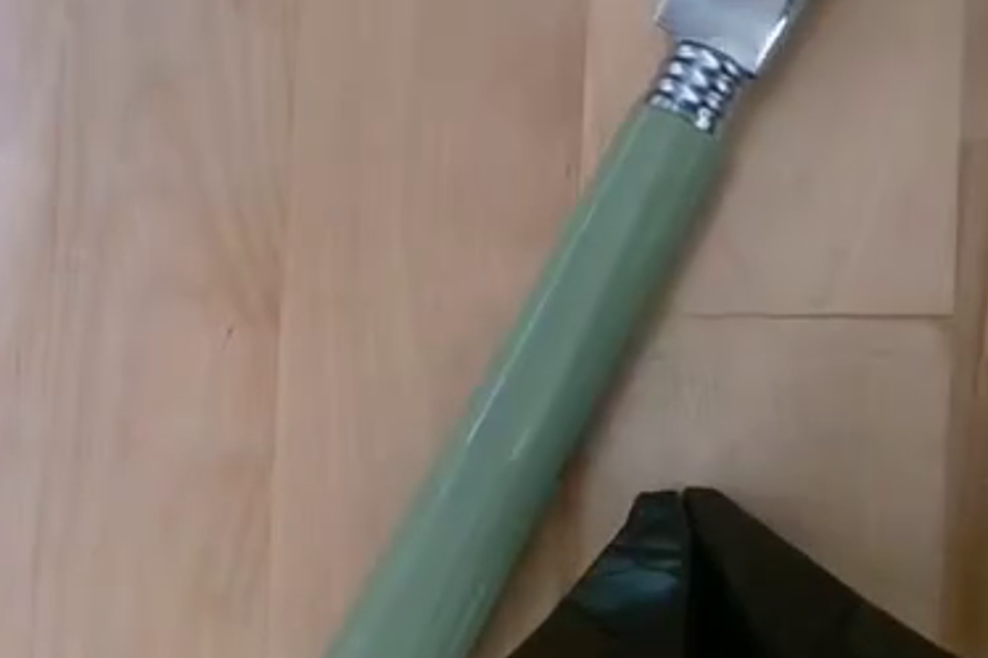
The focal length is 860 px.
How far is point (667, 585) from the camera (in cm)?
7.8
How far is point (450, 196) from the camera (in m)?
0.104
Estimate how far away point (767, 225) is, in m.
0.097
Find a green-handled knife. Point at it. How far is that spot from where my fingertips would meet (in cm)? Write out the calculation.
Where the fingertips would meet: pixel (683, 542), depth: about 11.0 cm
Green-handled knife: pixel (532, 413), depth: about 9.7 cm
Ahead = object depth - fingertip depth = 9.7 - 11.0 = -1.3 cm
Right of the fingertips: about -1.8 cm
Down from the fingertips: about -1.7 cm
Straight-line distance = sqrt(ahead^2 + right^2 + down^2) = sqrt((-1.3)^2 + (-1.8)^2 + (-1.7)^2) = 2.8 cm
